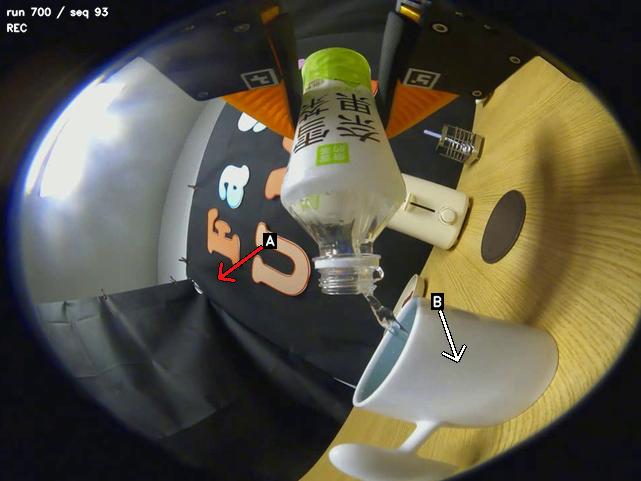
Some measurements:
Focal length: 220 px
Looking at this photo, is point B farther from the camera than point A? no
